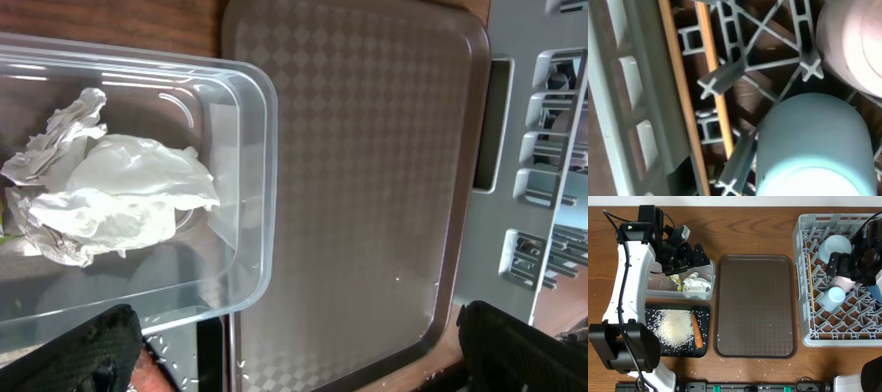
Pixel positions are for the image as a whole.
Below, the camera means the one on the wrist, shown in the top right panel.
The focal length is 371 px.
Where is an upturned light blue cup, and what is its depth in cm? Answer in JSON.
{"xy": [814, 189], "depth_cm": 16.9}
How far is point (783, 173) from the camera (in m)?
0.171
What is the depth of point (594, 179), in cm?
30.7
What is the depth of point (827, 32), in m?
0.193
